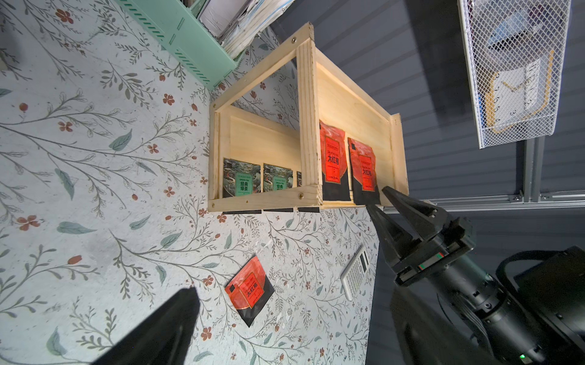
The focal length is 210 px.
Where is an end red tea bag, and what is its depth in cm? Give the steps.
Position in the image: (362, 157)
Edges: (361, 143), (367, 204)
Size in the image = √((367 − 361)² + (204 − 143)²) = 61 px
True size ≈ 8.6 cm
Distance = focal length × true size ÷ size in the image = 210 × 8.6 ÷ 61 = 29.6 cm
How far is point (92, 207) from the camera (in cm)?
24.6
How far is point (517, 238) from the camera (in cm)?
63.4
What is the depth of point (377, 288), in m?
0.796
